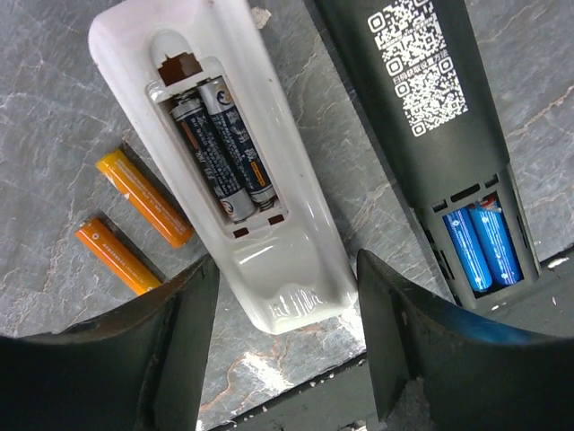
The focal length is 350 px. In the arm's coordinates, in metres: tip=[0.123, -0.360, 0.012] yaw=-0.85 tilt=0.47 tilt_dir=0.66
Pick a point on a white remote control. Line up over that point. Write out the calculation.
White remote control: at (268, 242)
Spot straight below the gripper: (286, 262)
Error right in the image ≈ -0.007 m
Error up in the image ≈ 0.018 m
Image right, in the arm's axes = (cos(yaw), sin(yaw)) = (cos(-0.85), sin(-0.85)) = (0.660, -0.751)
Image up, in the arm's axes = (-sin(yaw), cos(yaw)) = (0.751, 0.660)
Move = error right × image right + error up × image up = -0.007 × (0.660, -0.751) + 0.018 × (0.751, 0.660) = (0.009, 0.017) m
New position = tip + move = (0.123, -0.360) + (0.009, 0.017) = (0.132, -0.343) m
Distance to move = √(0.009² + 0.017²) = 0.019 m
Lined up to begin with (within 0.02 m)? 0.019 < 0.02, so yes
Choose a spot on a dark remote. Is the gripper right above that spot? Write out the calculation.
Dark remote: at (421, 117)
Spot straight below the gripper: (286, 262)
Error right in the image ≈ 0.044 m
Error up in the image ≈ 0.061 m
Image right, in the arm's axes = (cos(yaw), sin(yaw)) = (cos(-0.85), sin(-0.85)) = (0.660, -0.751)
Image up, in the arm's axes = (-sin(yaw), cos(yaw)) = (0.751, 0.660)
Move = error right × image right + error up × image up = 0.044 × (0.660, -0.751) + 0.061 × (0.751, 0.660) = (0.075, 0.007) m
New position = tip + move = (0.123, -0.360) + (0.075, 0.007) = (0.198, -0.353) m
Distance to move = √(0.075² + 0.007²) = 0.075 m
Lined up (within 0.02 m)? 0.075 ≥ 0.02, so no
